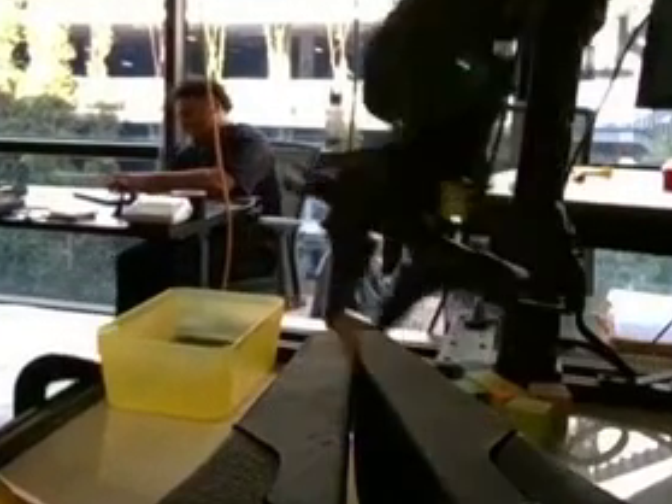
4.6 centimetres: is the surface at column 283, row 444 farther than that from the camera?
Yes
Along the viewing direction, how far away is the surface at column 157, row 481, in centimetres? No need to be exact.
~54 centimetres
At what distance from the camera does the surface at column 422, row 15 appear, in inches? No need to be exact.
~18 inches
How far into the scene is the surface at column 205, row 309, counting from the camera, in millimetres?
~814 millimetres
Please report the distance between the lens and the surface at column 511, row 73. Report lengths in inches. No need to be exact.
~21 inches
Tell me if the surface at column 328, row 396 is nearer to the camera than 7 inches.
Yes
